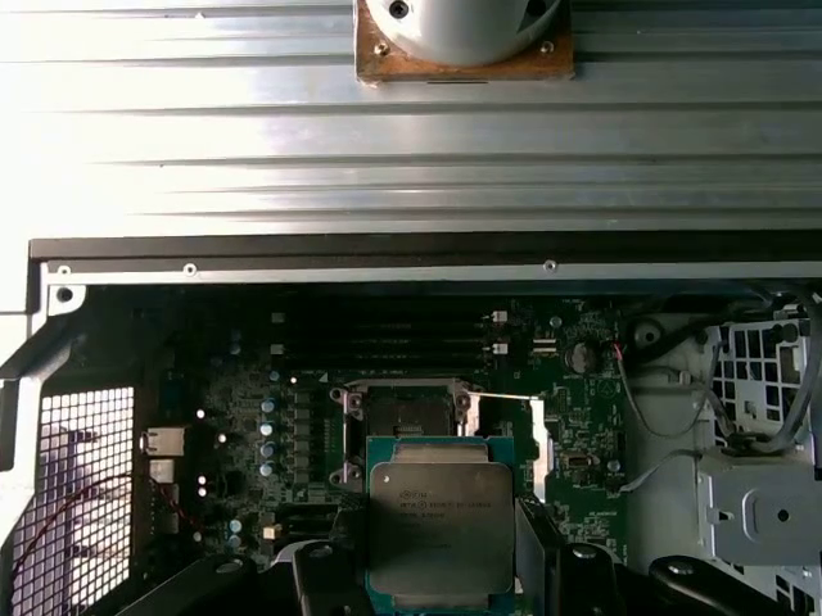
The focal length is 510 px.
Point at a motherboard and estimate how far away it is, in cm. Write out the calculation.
Position in the image: (301, 379)
Opposite edges: (188, 432), (622, 423)
Size in the image = √((622 - 188)² + (432 - 423)²) = 434 px
Physical size ≈ 28.3 cm
Depth = focal length · physical size / size in the image = 510 · 28.3 / 434 = 33.3 cm
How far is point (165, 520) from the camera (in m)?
0.320
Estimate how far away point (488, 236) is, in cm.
19.3
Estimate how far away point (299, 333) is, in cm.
34.0
